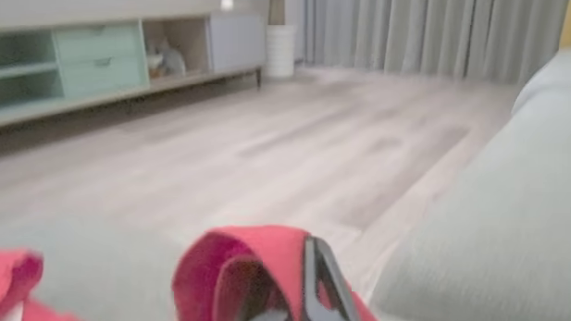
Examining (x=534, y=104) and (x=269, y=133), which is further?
(x=269, y=133)

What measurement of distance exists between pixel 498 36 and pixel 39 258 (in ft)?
11.27

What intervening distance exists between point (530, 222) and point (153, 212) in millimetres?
1092

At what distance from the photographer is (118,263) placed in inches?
16.45

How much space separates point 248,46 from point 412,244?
254.6cm

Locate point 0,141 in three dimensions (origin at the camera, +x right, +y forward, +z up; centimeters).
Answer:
(-128.6, 208.9, 8.5)

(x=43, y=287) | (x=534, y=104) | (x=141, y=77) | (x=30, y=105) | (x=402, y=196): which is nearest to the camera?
(x=43, y=287)

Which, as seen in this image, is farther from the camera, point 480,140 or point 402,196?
point 480,140

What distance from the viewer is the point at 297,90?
3.02 metres

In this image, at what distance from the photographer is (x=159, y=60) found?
2602mm

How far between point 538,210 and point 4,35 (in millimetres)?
2259

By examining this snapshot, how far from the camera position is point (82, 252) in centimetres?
44.0

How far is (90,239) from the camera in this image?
18.26 inches

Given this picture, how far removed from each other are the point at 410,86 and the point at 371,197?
184.4 cm

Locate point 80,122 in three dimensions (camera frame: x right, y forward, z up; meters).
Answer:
(-1.042, 2.379, 0.188)

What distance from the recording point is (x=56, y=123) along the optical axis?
2353 mm

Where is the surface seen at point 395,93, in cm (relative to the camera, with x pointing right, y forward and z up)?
(67.8, 286.9, 40.4)

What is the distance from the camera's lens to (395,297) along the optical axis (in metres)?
0.49

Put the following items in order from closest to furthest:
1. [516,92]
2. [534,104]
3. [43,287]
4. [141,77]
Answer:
[43,287]
[534,104]
[141,77]
[516,92]

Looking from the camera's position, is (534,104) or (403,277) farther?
(534,104)

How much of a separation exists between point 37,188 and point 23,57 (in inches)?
32.61

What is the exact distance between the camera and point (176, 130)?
218.3 cm

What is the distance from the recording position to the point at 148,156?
1848 millimetres
